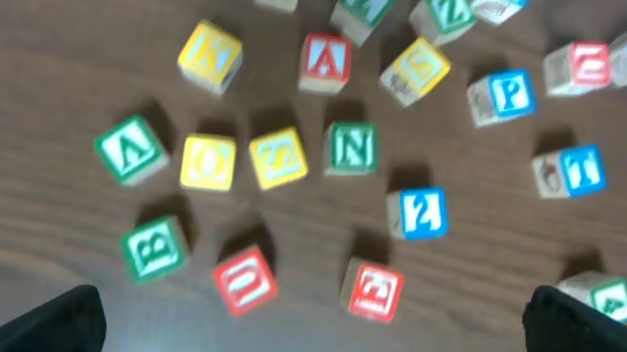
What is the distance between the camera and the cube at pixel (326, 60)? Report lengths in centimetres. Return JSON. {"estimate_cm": 28.3}
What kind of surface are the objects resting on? A dark brown wooden surface
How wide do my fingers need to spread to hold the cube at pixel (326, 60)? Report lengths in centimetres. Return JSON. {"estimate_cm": 3.2}
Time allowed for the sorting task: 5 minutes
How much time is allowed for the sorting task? The sorting task is allowed 5 minutes.
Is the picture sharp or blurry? The picture is somewhat blurry, with soft edges and little fine detail.
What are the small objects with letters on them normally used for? Learning letters and spelling words
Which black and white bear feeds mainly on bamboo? The giant panda
